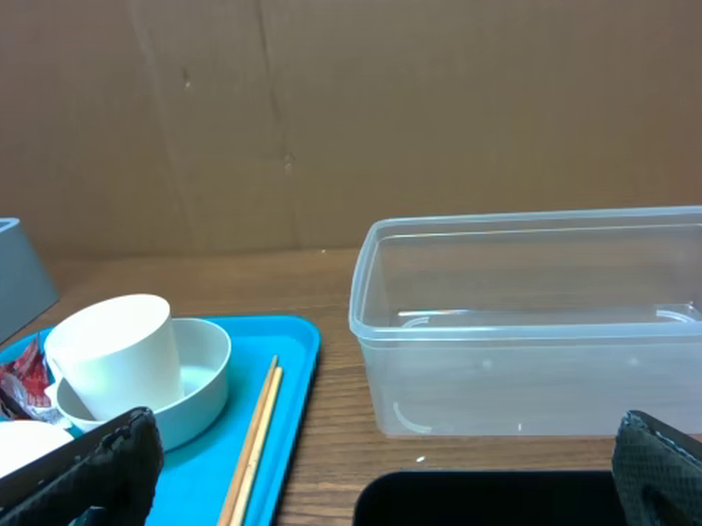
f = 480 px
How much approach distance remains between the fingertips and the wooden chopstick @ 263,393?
~227 millimeters.
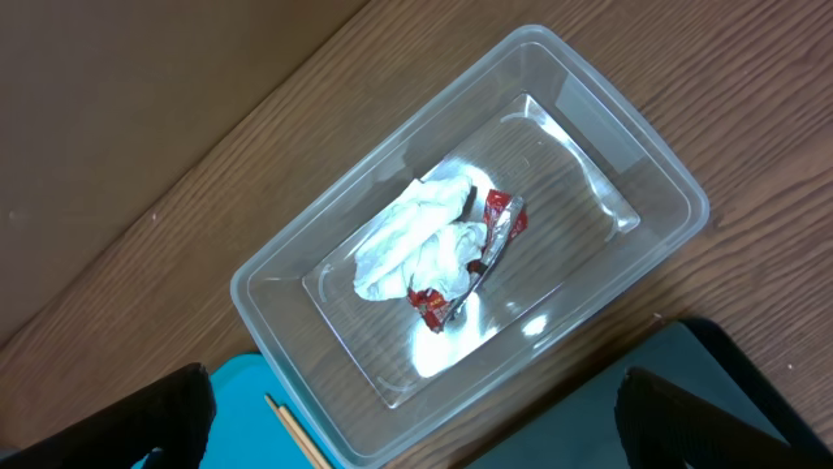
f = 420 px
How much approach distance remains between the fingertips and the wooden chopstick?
~227 millimeters.
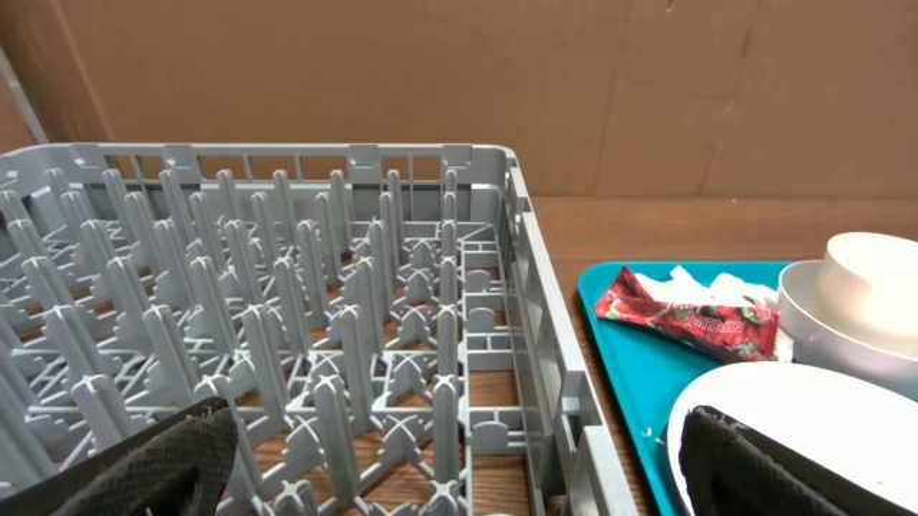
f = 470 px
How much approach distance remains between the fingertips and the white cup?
~174 millimeters.
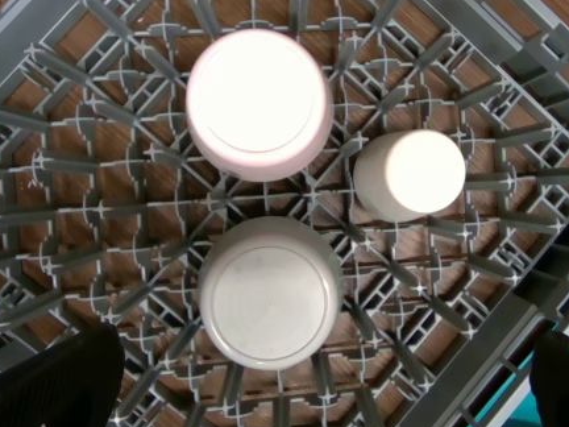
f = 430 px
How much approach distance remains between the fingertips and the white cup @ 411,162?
~200 millimeters.
